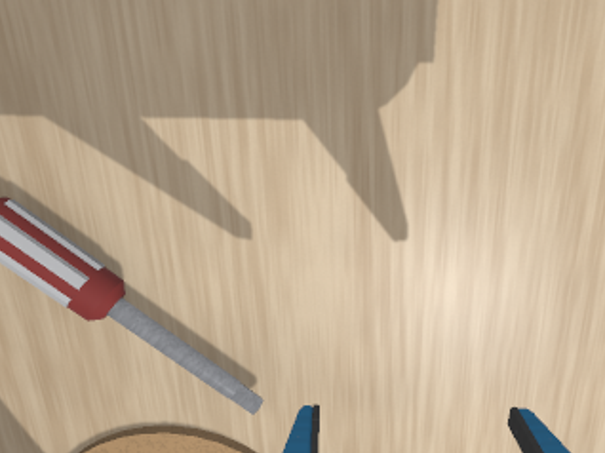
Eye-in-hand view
Q: Distance of the screwdriver at pixel (84,284) from the lens? Tell me briefly.
A: 5.1 inches or so.
Q: Which is nearer to the camera, would you say: pixel (250,372) or pixel (326,115)? Tell me briefly.
A: I'd say pixel (326,115).
Q: Compute the norm of the vector from pixel (326,115) to the screwdriver at pixel (84,284). Tell me briefly.
A: Around 3.4 inches, point to point.
